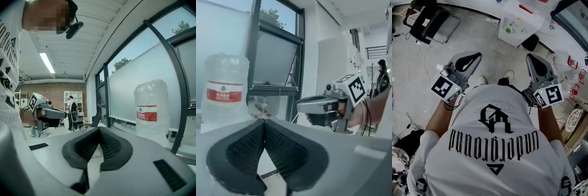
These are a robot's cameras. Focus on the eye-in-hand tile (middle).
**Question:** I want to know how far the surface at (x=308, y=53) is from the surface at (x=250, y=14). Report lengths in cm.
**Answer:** 106 centimeters

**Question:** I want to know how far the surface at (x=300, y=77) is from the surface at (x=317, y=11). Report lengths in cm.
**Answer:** 122 centimeters

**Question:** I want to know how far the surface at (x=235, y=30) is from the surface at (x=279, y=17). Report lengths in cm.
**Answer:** 85 centimeters

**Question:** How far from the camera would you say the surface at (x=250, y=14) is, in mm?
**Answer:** 873 millimeters

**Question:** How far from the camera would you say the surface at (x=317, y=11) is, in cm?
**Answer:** 141 centimeters

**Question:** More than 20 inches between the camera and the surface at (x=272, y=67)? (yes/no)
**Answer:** Yes

